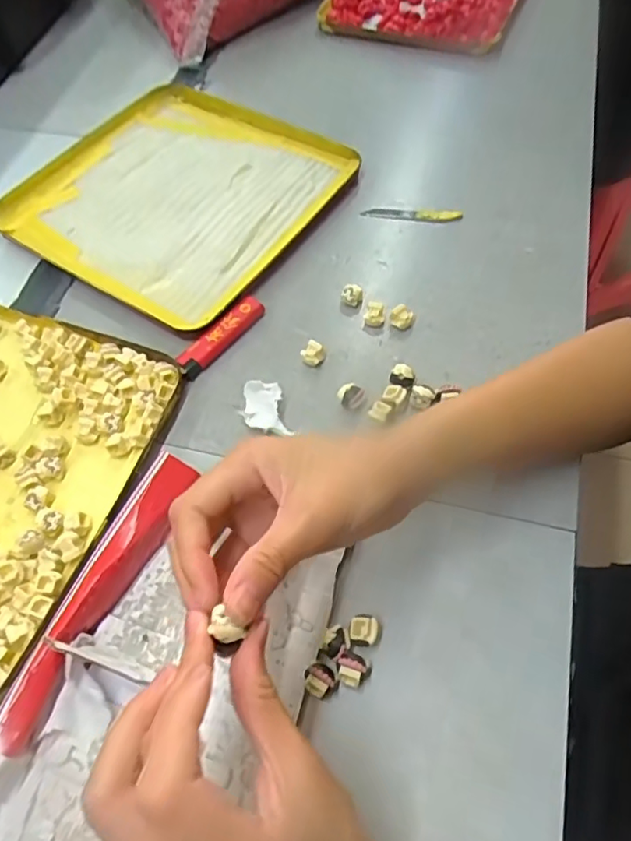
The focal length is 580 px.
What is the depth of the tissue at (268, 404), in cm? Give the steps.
Edge pixels: (267, 382), (267, 433)
Physical size ≈ 3.4 cm
Size in the image = 433 - 382 = 51 px
Depth = focal length * physical size / size in the image = 580 * 3.4 / 51 = 38.7 cm
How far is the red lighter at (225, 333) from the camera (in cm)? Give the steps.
Edge pixels: (182, 371), (259, 302)
Physical size ≈ 7.6 cm
Size in the image = sqrt((259 - 182)^2 + (371 - 302)^2) = 103 px
Depth = focal length * physical size / size in the image = 580 * 7.6 / 103 = 42.8 cm
